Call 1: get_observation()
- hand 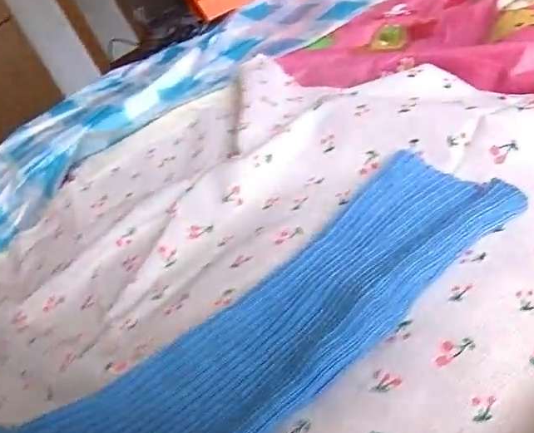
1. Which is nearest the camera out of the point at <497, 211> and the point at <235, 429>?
the point at <235, 429>
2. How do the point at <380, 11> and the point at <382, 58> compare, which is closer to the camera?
the point at <382, 58>
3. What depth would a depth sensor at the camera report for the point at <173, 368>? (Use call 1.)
29.1 centimetres
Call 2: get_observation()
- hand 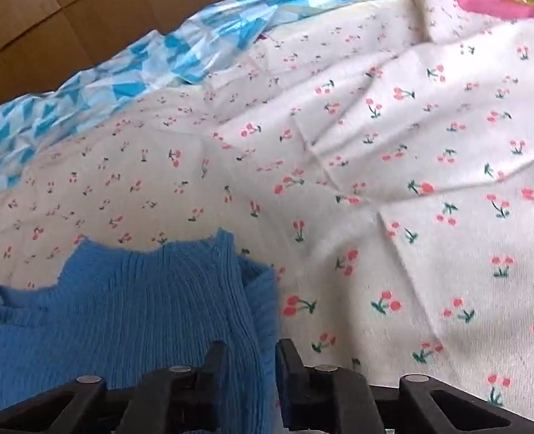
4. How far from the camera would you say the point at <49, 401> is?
7.0 centimetres
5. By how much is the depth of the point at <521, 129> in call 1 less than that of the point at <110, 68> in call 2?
55.7 centimetres
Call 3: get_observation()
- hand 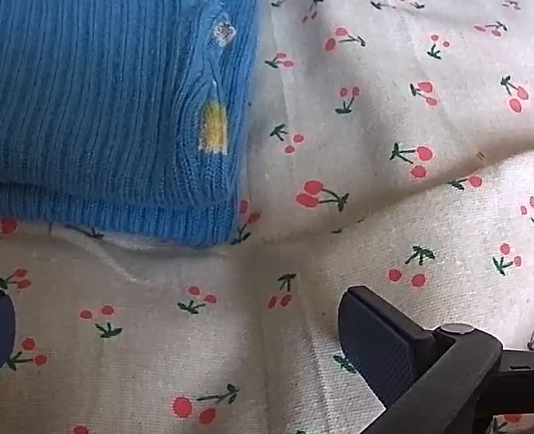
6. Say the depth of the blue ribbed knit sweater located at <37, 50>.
20.2 centimetres
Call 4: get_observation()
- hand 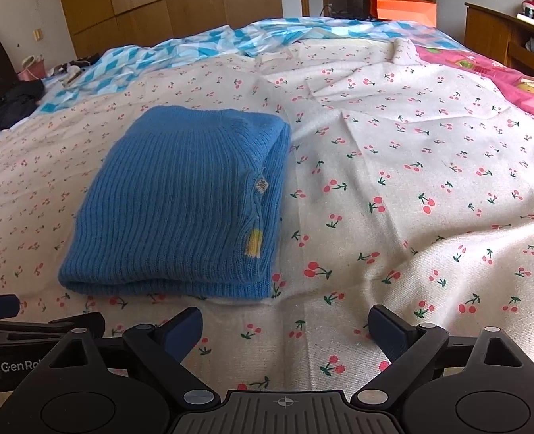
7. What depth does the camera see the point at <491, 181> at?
22.0 centimetres
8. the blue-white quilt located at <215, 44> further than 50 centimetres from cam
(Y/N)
Y
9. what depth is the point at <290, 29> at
73.3 centimetres
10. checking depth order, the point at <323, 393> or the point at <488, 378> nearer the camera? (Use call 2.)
the point at <323, 393>
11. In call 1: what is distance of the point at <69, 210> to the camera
61.6 centimetres
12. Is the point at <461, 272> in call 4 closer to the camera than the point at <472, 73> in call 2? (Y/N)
Y
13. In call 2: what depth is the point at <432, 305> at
16.1 centimetres
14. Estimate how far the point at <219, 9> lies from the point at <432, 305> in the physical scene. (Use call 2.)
98.4 centimetres
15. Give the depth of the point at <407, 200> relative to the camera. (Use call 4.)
20.8 centimetres
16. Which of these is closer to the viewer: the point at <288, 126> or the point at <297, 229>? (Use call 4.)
the point at <297, 229>
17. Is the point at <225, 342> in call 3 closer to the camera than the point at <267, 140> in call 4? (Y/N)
Y
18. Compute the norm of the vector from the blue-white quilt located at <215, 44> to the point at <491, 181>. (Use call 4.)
77.0 centimetres
